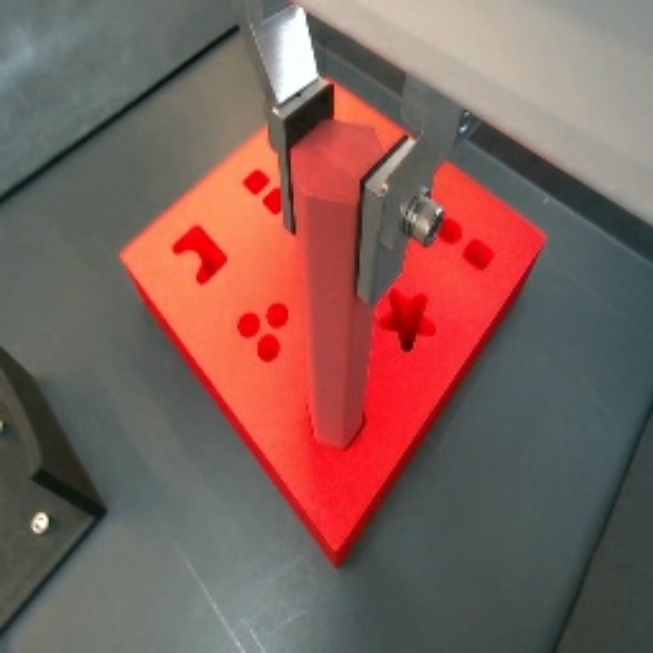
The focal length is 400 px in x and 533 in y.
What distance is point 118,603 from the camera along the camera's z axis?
0.815ft

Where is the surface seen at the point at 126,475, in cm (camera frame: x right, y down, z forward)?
(-13.7, 8.0, 28.1)

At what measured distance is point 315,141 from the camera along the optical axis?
0.428ft

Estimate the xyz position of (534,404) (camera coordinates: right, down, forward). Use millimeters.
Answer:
(158, 43, 291)

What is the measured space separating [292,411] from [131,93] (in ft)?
1.23

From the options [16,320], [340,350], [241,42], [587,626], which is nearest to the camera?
[340,350]

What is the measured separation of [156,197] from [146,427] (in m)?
0.18

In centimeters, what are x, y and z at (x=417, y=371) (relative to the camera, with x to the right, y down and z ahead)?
(6.2, 2.1, 25.1)

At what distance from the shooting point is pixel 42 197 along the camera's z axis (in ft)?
1.31

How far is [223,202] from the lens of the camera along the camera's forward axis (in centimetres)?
31.8

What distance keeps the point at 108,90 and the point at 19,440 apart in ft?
0.99

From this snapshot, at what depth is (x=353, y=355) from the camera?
0.17 meters

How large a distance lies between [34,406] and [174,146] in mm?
243

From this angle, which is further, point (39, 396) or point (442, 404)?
point (39, 396)

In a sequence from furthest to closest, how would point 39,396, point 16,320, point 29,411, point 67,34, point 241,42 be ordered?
point 241,42
point 67,34
point 16,320
point 39,396
point 29,411

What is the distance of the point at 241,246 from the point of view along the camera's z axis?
0.30m

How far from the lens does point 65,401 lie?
30.6 centimetres

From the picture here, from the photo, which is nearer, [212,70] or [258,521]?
[258,521]

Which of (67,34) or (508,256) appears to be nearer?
(508,256)

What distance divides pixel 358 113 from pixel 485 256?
0.494ft

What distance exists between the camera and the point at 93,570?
0.842 feet

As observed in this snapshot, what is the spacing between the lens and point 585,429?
0.28 metres

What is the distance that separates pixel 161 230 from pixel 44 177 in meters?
0.20
